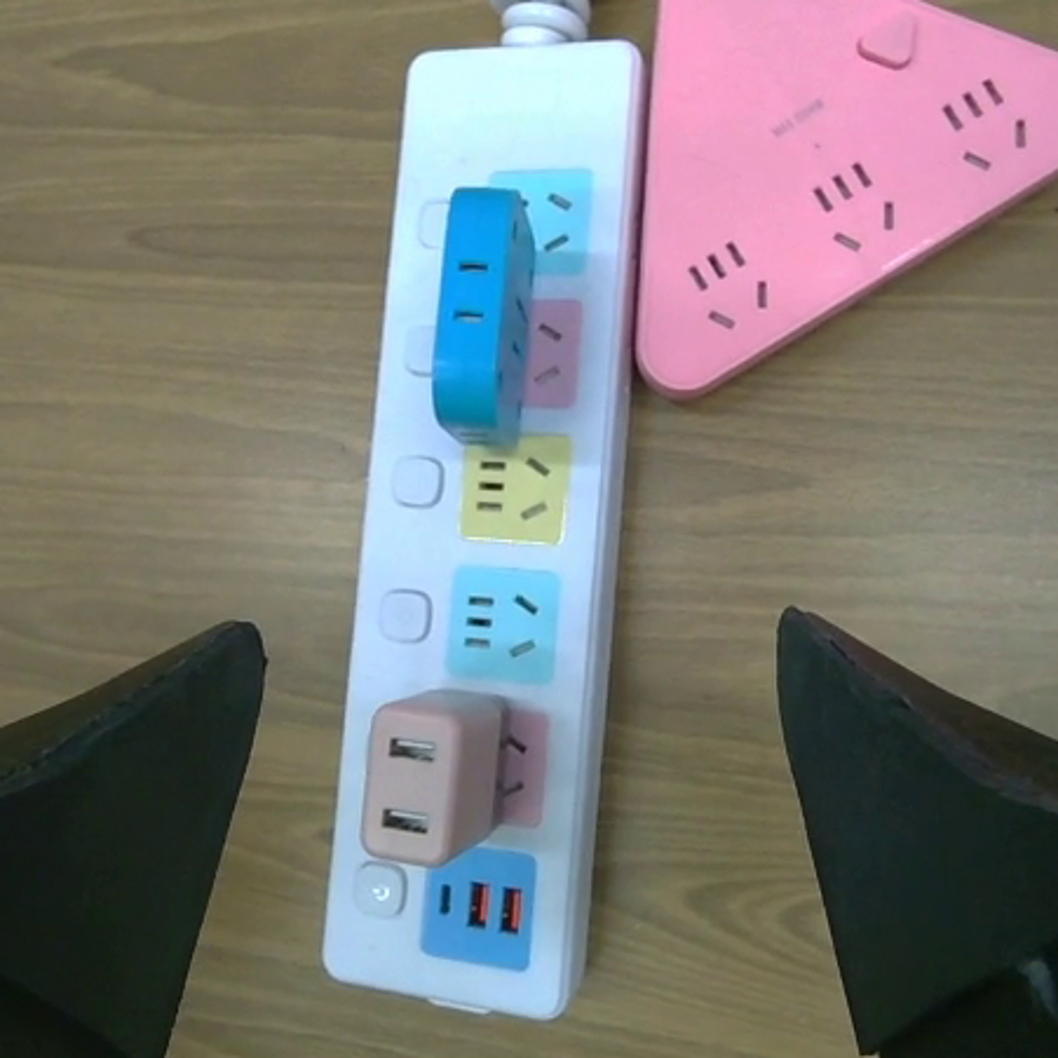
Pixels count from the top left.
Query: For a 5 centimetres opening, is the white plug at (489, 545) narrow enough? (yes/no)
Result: No.
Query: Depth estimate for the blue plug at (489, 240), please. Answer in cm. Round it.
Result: 23 centimetres.
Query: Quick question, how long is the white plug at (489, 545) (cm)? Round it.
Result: 29 centimetres.
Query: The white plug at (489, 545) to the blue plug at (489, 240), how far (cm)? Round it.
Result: 9 centimetres.
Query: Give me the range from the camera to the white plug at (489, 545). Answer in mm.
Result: 279 millimetres.
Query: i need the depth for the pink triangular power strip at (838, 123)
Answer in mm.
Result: 261 millimetres.
